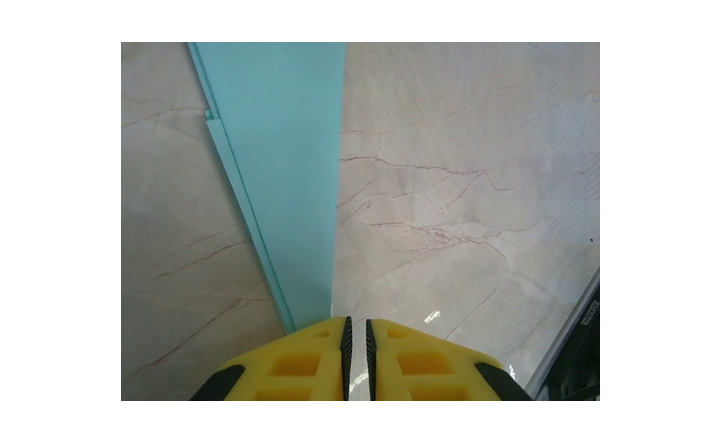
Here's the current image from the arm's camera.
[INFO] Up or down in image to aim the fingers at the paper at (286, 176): up
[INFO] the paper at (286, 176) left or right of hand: left
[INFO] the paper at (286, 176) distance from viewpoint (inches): 3.3
